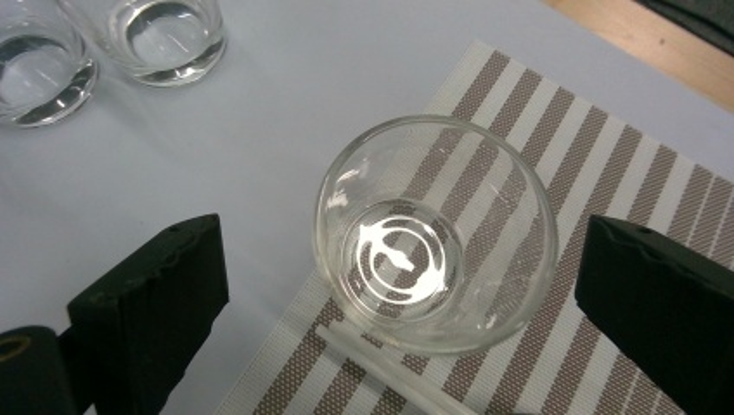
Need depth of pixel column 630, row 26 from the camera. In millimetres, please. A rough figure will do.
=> 263 mm
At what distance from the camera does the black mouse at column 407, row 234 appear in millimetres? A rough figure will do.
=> Not in this picture
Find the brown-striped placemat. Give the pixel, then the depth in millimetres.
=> column 625, row 192, 212 mm
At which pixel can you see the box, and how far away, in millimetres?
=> No box in view
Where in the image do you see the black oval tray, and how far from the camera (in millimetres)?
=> Not in the image
